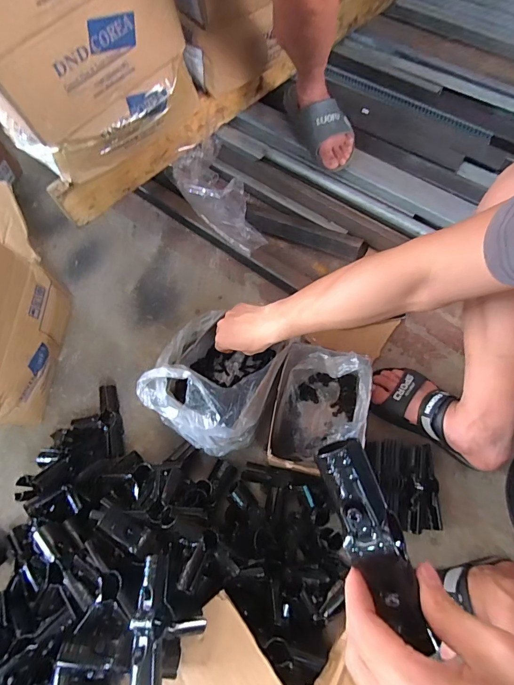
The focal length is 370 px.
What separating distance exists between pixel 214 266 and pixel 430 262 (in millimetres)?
547

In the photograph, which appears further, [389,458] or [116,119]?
[116,119]

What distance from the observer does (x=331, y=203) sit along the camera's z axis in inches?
33.54

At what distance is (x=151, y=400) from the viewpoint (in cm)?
58.4

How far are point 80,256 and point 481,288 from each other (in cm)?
82.3

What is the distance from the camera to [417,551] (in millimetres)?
583

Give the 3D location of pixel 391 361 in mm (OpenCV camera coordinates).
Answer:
(258, 37, 702)

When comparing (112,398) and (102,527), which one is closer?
(102,527)

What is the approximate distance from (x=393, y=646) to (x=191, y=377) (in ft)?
1.40

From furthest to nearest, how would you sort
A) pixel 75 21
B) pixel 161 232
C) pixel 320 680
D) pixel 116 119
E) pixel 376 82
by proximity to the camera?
pixel 376 82
pixel 161 232
pixel 116 119
pixel 75 21
pixel 320 680

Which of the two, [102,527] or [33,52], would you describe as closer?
[102,527]

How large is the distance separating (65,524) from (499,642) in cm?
54.2

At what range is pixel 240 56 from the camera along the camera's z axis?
79.5 cm

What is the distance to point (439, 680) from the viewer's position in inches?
6.56

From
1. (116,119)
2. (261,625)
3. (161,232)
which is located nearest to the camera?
(261,625)

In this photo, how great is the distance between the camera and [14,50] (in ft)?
1.65

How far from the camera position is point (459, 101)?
3.096 ft

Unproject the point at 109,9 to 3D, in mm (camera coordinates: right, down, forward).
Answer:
(-223, -505, 555)

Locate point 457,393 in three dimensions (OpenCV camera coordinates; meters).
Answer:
(0.379, 0.097, 0.692)

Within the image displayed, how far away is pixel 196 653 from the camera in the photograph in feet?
1.42

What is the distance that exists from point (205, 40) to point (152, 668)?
1.00 metres

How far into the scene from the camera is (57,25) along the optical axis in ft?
1.69

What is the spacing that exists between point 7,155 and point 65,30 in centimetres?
57.3
